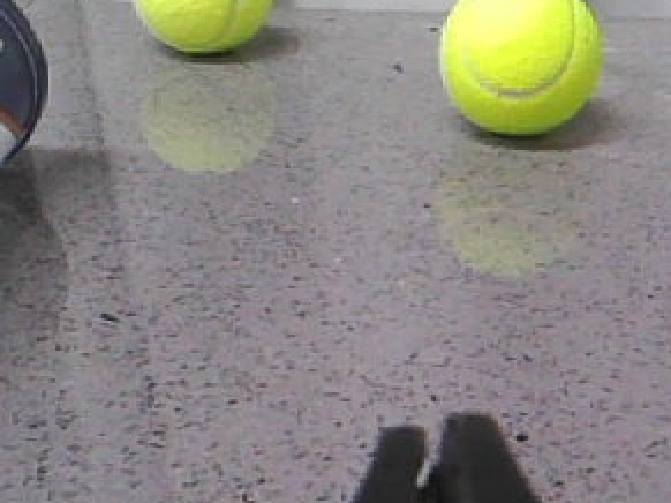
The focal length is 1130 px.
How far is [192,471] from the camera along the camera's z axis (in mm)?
269

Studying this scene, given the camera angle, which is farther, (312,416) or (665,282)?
(665,282)

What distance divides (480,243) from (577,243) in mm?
33

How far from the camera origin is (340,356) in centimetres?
31.2

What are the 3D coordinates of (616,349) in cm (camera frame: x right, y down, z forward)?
(7.9, 2.8, 31.6)

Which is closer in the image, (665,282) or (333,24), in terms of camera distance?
(665,282)

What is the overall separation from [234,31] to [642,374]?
0.308 metres

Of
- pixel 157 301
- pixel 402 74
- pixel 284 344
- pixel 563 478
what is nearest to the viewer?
pixel 563 478

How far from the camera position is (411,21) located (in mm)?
619

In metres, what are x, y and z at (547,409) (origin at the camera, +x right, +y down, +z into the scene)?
(0.054, 0.040, 0.290)

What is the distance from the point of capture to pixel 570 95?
441 millimetres

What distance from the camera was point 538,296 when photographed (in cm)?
34.3

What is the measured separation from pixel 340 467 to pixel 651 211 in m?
0.183

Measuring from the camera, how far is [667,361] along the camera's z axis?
30.9 centimetres

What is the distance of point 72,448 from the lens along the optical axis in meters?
0.278

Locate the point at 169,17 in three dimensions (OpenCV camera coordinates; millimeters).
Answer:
(-77, -109, 535)

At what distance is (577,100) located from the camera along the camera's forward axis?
1.464ft

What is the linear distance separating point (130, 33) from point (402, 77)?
148 mm

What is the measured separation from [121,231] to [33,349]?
0.239 ft

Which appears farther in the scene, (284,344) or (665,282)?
(665,282)

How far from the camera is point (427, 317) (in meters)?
0.331

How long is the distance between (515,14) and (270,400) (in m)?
0.210

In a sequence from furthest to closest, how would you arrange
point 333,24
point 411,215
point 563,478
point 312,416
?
point 333,24 → point 411,215 → point 312,416 → point 563,478
